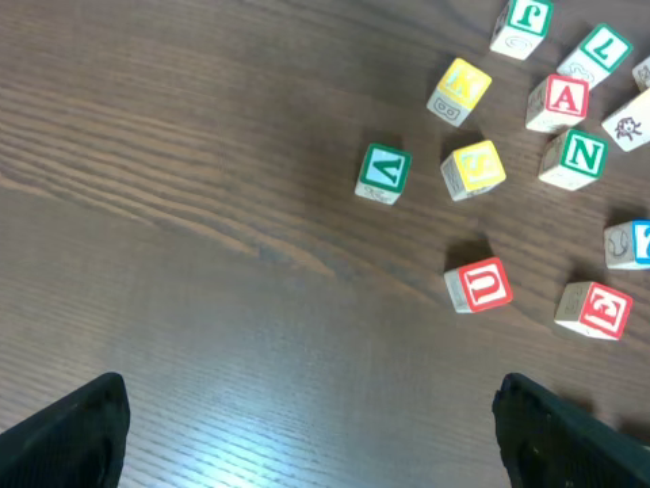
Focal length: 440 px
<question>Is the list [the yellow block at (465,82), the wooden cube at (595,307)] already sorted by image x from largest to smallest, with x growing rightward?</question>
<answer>No.</answer>
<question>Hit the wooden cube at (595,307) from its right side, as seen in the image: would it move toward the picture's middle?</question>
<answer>Yes.</answer>
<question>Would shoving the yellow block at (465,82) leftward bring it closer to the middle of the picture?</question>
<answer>Yes.</answer>
